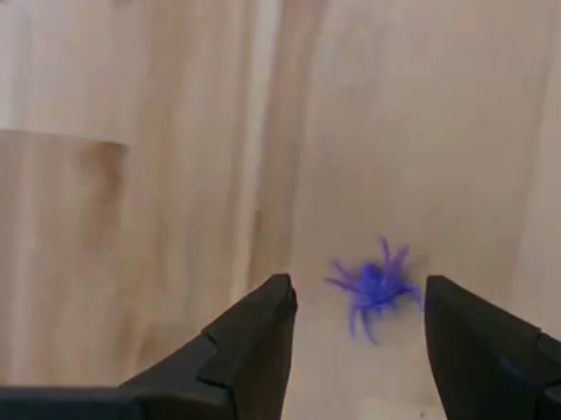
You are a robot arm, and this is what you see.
Prompt: Fingertips to the purple spider trinket at pixel (x=374, y=290), what's the distance, in millimeters?
Response: 44

